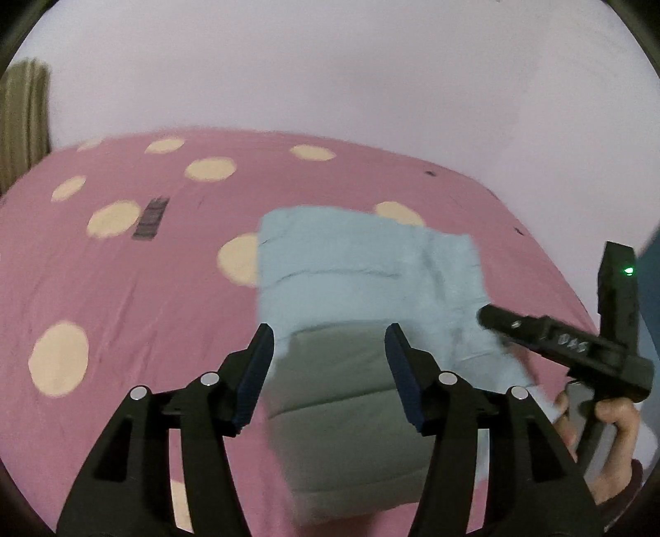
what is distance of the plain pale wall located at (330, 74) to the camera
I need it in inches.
22.4
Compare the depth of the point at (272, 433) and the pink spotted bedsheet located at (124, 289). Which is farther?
pink spotted bedsheet located at (124, 289)
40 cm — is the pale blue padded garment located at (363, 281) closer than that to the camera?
yes
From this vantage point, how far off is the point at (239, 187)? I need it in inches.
15.9
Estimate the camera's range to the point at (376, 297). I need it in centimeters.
27.4
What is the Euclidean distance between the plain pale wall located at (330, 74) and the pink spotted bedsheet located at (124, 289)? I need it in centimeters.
71.2
